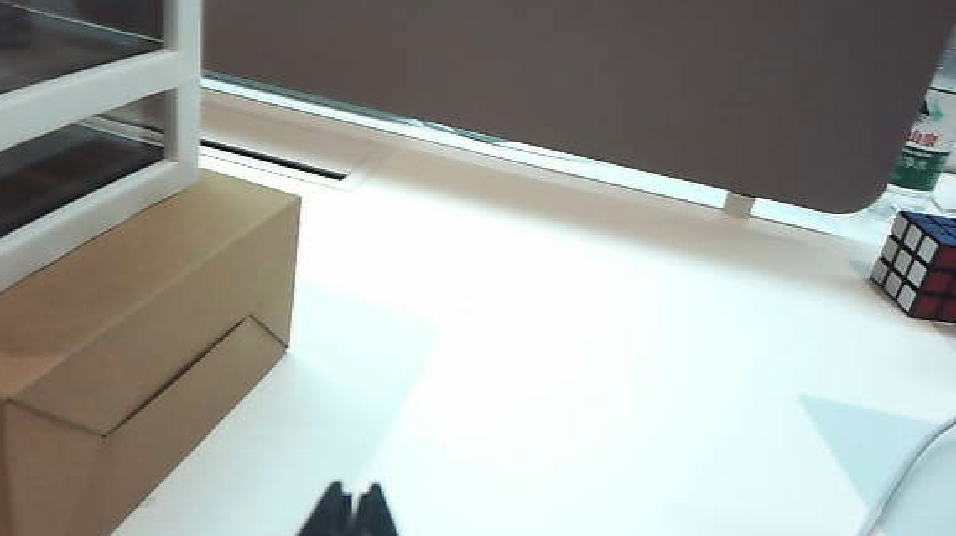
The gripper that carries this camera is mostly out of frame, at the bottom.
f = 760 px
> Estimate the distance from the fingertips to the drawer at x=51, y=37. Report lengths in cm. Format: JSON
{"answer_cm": 23.3}
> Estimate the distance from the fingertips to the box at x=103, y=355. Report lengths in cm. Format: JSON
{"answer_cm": 18.1}
